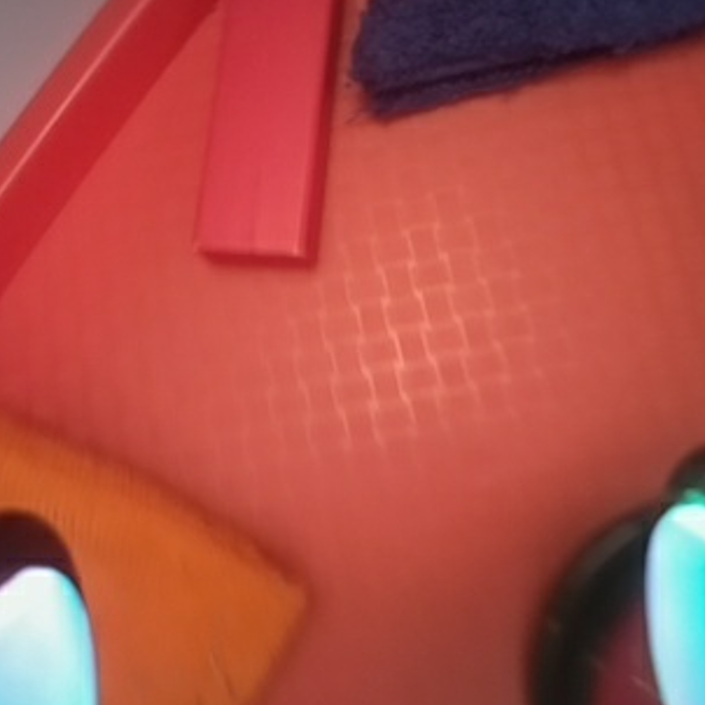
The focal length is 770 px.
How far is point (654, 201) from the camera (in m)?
0.197
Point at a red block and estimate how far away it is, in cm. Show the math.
Pixel: (269, 124)
Opposite edges: (217, 87), (328, 100)
Size in pixels = √((328 − 217)² + (100 − 87)²) = 112 px
Actual size ≈ 2.9 cm
Distance from the camera = focal length × actual size / size in pixels = 770 × 2.9 / 112 = 19.9 cm
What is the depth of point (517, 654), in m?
0.179
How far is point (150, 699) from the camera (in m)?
0.175
